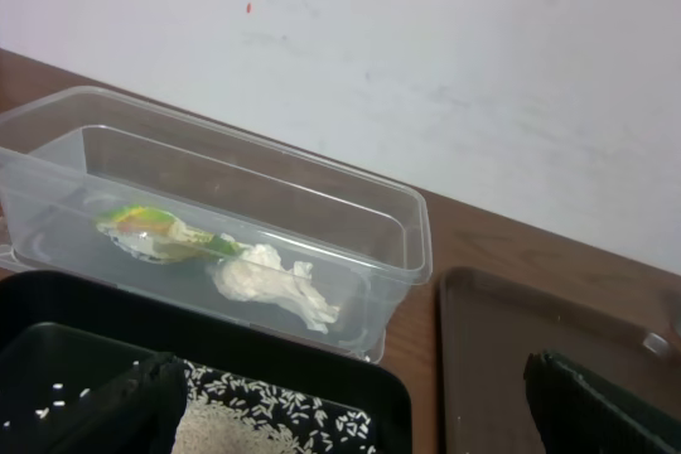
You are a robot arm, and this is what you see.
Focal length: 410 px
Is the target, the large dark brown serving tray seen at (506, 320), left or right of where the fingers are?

right

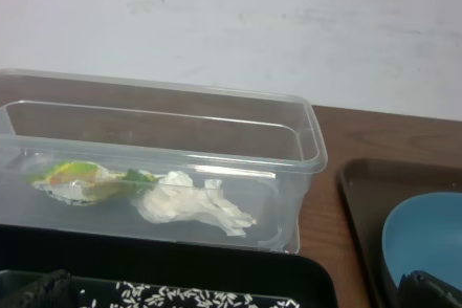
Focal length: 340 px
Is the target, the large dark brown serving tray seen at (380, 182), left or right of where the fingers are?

right

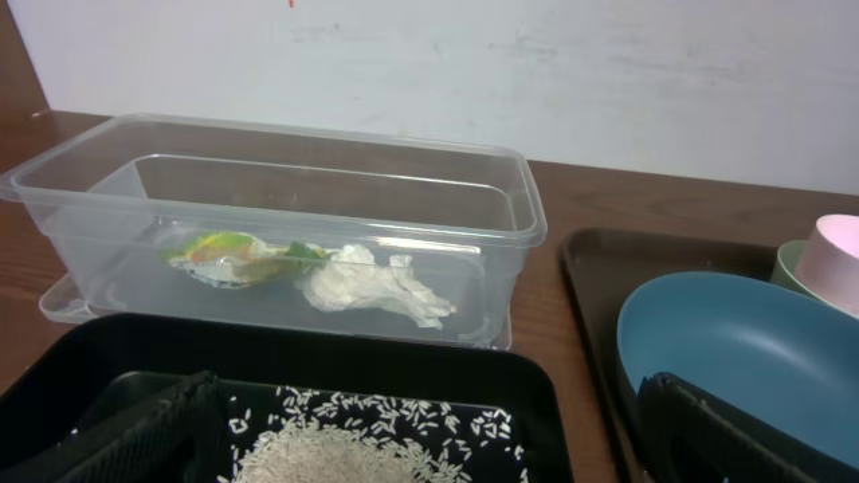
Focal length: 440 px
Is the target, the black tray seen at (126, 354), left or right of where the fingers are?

left

